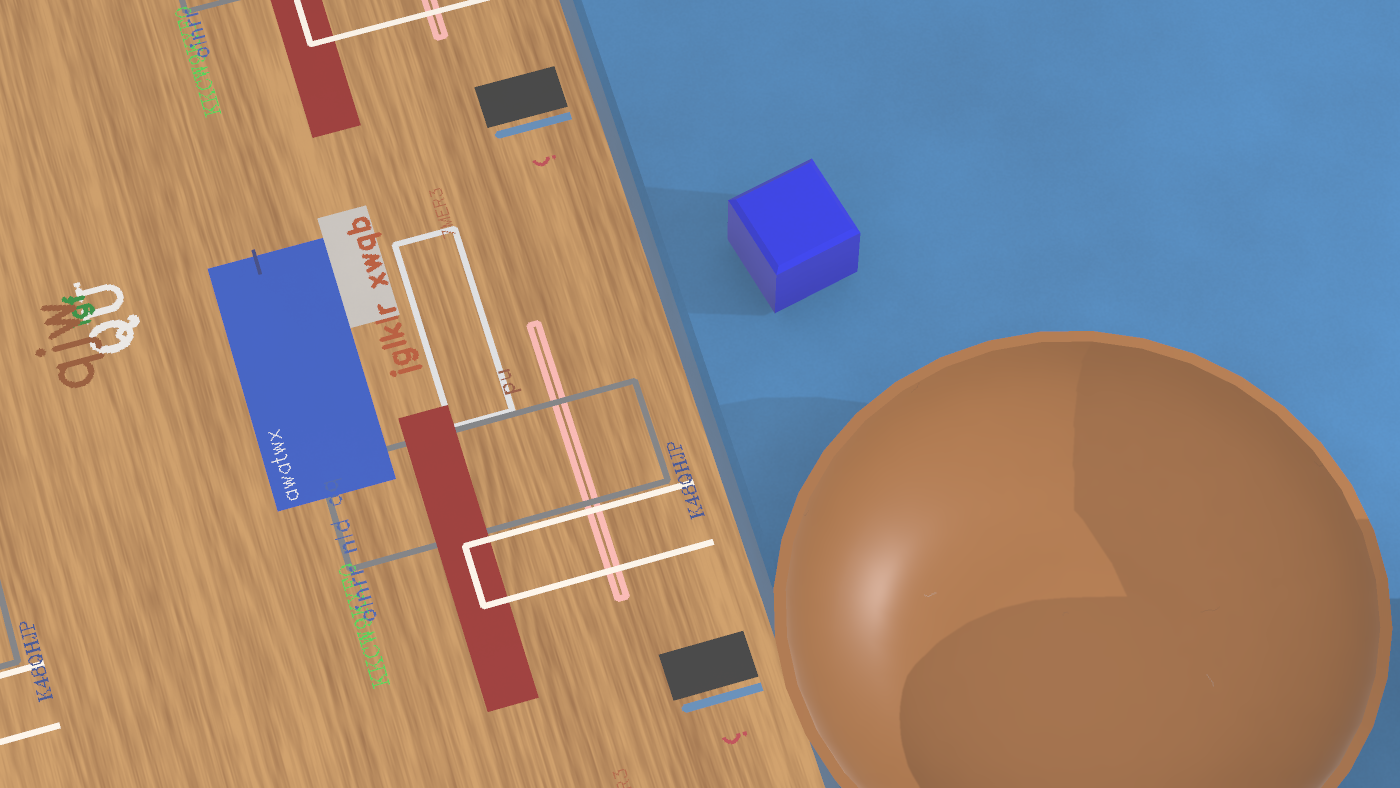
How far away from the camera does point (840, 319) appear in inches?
45.25

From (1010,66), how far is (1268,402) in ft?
0.46

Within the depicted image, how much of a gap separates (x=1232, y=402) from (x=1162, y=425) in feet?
0.07

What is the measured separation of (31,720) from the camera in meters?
1.82

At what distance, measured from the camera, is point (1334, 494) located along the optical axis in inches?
42.88

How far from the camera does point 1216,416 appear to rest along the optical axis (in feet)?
3.63

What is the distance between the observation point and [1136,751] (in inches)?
43.04

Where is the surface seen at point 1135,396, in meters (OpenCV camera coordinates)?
(0.112, 0.001, 1.114)

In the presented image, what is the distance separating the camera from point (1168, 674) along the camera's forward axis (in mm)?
1102

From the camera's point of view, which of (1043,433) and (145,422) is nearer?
(1043,433)

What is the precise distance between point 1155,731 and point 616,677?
747 millimetres

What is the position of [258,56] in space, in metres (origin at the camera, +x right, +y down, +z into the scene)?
(-0.199, -0.152, 1.954)

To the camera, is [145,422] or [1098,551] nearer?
[1098,551]

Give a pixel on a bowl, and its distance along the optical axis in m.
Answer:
[1081, 580], 1.113 m

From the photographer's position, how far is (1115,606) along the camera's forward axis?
3.642 feet

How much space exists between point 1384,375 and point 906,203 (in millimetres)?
135

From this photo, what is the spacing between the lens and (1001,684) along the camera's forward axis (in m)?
1.10
